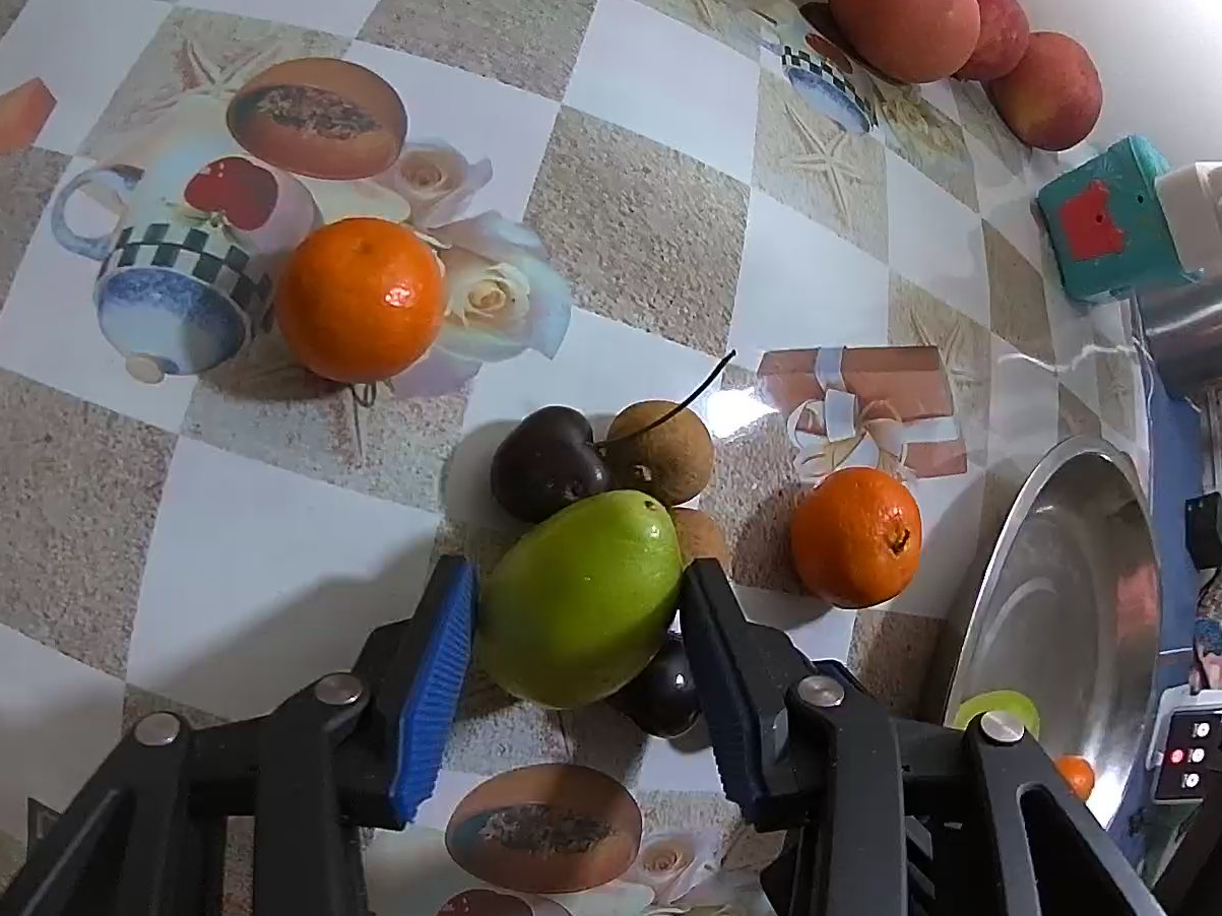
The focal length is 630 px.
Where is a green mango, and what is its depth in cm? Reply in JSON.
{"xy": [575, 611], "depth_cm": 10.8}
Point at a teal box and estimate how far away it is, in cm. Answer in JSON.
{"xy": [1095, 244], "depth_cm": 24.4}
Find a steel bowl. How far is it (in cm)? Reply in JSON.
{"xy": [1060, 615], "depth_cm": 22.2}
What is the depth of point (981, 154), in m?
0.261
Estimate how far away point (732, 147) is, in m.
0.191
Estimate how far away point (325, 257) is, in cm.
11.5
